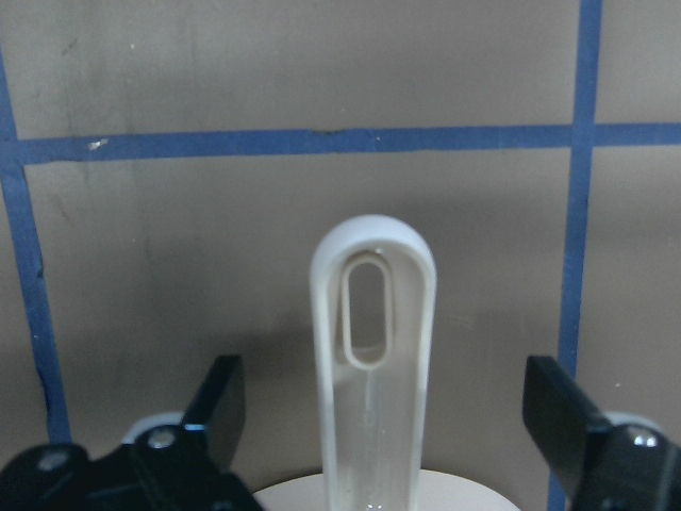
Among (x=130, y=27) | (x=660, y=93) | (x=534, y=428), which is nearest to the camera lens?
(x=534, y=428)

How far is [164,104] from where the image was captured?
19.4 cm

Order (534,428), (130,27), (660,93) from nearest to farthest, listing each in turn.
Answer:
1. (534,428)
2. (130,27)
3. (660,93)

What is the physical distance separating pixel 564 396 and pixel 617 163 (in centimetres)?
13.2

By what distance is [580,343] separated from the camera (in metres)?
0.226

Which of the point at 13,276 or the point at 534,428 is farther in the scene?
the point at 13,276

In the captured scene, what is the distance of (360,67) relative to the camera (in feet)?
0.646

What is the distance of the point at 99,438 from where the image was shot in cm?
21.7

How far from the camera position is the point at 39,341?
8.13 inches

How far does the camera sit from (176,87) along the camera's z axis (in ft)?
0.633

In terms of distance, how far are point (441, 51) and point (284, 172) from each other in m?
0.080

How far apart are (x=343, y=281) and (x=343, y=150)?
54 mm

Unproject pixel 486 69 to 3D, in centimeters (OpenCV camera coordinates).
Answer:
(5.8, -7.5, 20.1)

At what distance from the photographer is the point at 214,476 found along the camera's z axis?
0.093 metres

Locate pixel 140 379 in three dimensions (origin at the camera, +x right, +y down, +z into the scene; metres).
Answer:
(-0.088, 0.054, 0.213)

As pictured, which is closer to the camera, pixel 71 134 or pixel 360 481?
pixel 71 134

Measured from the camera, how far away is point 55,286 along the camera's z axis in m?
0.203

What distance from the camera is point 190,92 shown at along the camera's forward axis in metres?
0.194

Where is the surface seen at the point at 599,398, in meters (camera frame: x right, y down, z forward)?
(0.120, 0.068, 0.232)

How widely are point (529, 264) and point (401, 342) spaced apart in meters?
0.066

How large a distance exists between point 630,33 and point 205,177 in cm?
18.5

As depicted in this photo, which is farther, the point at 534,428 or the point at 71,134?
the point at 71,134

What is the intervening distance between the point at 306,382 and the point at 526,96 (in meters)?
0.154
